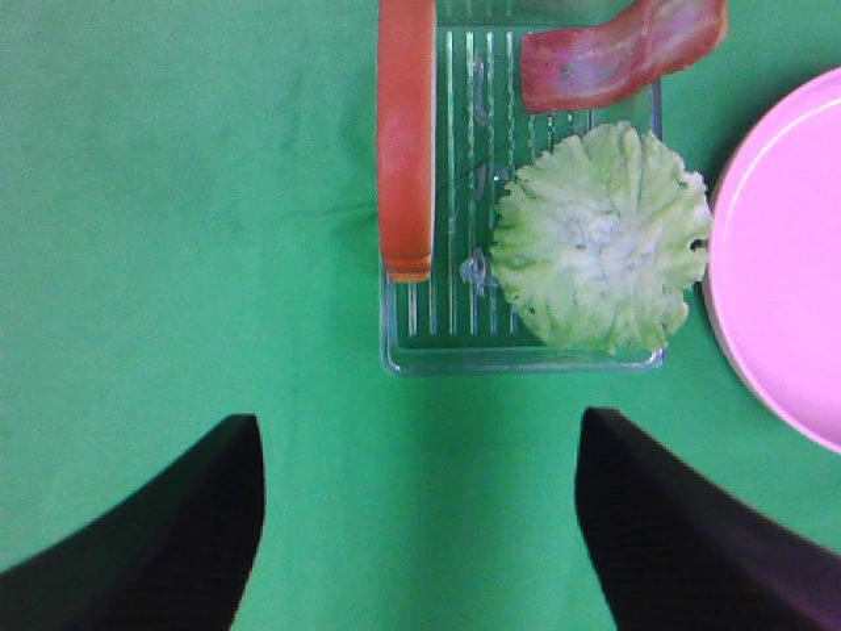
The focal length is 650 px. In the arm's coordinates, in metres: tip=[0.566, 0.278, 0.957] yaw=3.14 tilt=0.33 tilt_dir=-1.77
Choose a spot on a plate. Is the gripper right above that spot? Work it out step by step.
Plate: pixel (772, 283)
Where the gripper would land: (380, 331)
Gap right in the image: about 0.207 m
Gap up in the image: about 0.028 m
Image right, in the arm's axes = (cos(yaw), sin(yaw)) = (cos(3.14), sin(3.14)) = (-1.000, 0.002)
Image up, in the arm's axes = (-sin(yaw), cos(yaw)) = (-0.002, -1.000)
Move = gap right * image right + gap up * image up = 0.207 * (-1.000, 0.002) + 0.028 * (-0.002, -1.000) = (-0.207, -0.028) m
Goal = tip + move = (0.566, 0.278) + (-0.207, -0.028) = (0.359, 0.250) m
Distance to move = sqrt((-0.207)^2 + (-0.028)^2) = 0.209 m
Lined up (within 0.02 m)? 0.209 >= 0.02, so no
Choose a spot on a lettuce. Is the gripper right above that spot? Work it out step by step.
Lettuce: pixel (602, 229)
Where the gripper would land: (380, 331)
Gap right in the image: about 0.111 m
Gap up in the image: about 0.055 m
Image right, in the arm's axes = (cos(yaw), sin(yaw)) = (cos(3.14), sin(3.14)) = (-1.000, 0.002)
Image up, in the arm's axes = (-sin(yaw), cos(yaw)) = (-0.002, -1.000)
Move = gap right * image right + gap up * image up = 0.111 * (-1.000, 0.002) + 0.055 * (-0.002, -1.000) = (-0.111, -0.055) m
Goal = tip + move = (0.566, 0.278) + (-0.111, -0.055) = (0.455, 0.223) m
Distance to move = sqrt((-0.111)^2 + (-0.055)^2) = 0.124 m
Lined up (within 0.02 m)? 0.124 >= 0.02, so no
